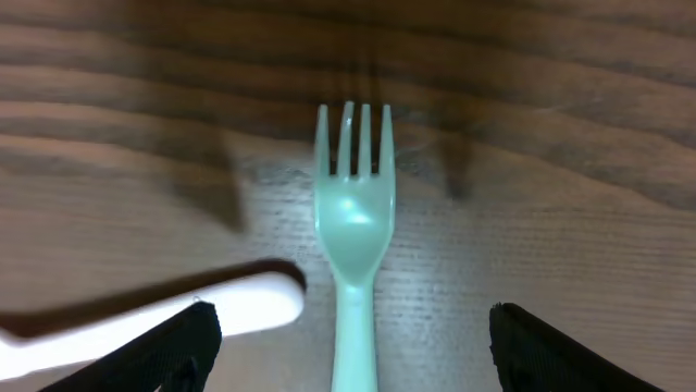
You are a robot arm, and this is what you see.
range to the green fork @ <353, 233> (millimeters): 113
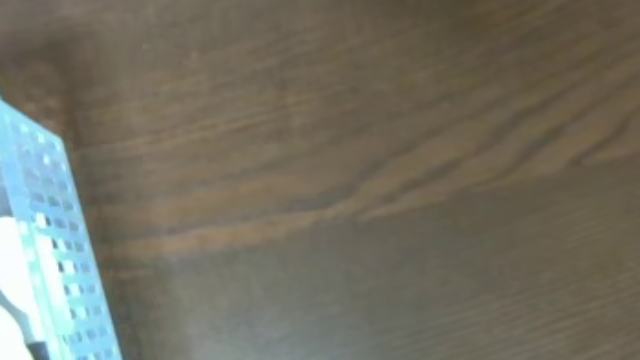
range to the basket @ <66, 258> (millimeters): 354
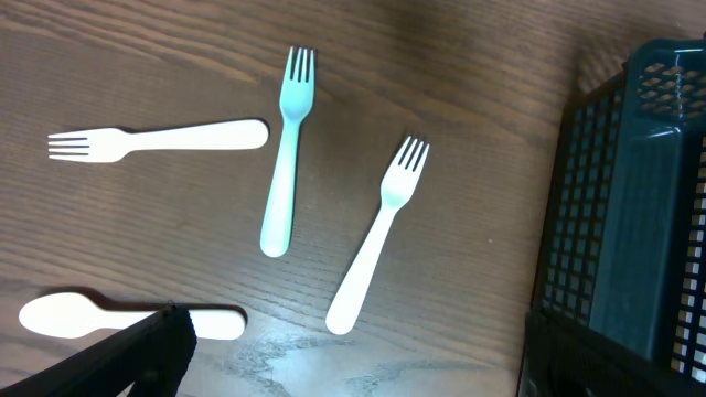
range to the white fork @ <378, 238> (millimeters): 281
